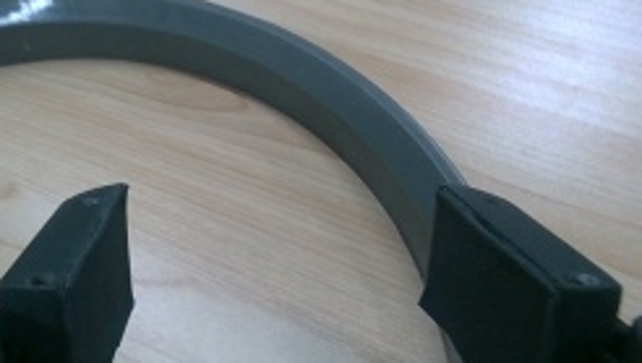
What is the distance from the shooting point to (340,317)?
14.4cm

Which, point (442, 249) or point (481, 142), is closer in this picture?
point (442, 249)

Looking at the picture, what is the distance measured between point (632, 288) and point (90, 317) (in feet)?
0.45

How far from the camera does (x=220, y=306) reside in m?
0.14

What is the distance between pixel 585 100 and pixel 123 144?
147mm

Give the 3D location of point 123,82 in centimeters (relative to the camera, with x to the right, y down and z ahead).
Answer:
(-6.8, -3.4, 18.9)

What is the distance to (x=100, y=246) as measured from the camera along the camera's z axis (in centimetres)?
7.9

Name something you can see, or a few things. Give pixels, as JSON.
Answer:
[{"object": "ring", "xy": [139, 22]}]

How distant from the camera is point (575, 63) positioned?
8.03 inches

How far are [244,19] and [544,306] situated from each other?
0.14 metres

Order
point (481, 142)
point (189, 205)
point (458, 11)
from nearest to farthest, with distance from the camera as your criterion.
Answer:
point (189, 205) < point (481, 142) < point (458, 11)

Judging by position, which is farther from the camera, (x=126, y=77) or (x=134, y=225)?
(x=126, y=77)

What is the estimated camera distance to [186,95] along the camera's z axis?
18.7 cm

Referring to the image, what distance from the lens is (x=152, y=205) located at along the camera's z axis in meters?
0.16

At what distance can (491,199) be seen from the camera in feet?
0.32

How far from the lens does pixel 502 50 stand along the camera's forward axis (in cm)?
20.6

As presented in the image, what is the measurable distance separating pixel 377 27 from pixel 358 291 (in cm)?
10.5

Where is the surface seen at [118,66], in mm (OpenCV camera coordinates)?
(-72, -41, 194)
